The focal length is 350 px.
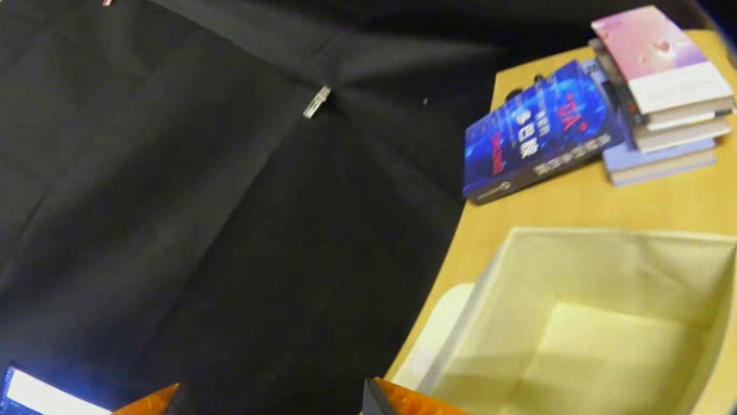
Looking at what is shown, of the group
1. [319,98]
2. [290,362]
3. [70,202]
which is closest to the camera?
[70,202]

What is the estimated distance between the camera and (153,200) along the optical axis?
2.235 ft

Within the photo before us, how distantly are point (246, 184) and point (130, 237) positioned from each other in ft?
1.002

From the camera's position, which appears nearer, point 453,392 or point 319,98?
point 453,392

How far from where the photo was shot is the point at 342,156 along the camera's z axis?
943mm

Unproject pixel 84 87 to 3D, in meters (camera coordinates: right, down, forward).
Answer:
(-0.658, -0.375, 0.623)

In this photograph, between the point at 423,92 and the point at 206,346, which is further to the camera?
the point at 423,92

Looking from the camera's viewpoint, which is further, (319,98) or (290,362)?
(319,98)

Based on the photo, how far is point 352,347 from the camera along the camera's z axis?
0.868 metres

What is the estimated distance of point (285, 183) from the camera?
2.789 feet

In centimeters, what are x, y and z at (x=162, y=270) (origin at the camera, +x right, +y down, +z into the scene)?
(-44.3, 15.3, 66.8)

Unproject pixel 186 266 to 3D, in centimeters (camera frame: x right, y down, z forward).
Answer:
(-39.6, 14.5, 69.8)

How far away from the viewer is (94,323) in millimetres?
563

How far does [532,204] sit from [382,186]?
54.9cm

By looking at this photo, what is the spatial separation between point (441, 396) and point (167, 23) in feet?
3.579

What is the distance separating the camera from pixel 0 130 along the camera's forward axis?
48.8cm

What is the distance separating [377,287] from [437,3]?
81.6 centimetres

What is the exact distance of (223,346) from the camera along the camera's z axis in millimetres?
707

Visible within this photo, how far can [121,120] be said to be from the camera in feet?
2.182

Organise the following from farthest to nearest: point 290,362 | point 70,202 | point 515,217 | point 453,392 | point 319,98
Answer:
point 319,98 → point 290,362 → point 70,202 → point 515,217 → point 453,392

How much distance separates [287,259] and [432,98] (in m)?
0.647

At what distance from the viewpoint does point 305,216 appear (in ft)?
2.826

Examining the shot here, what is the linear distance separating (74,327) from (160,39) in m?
0.871
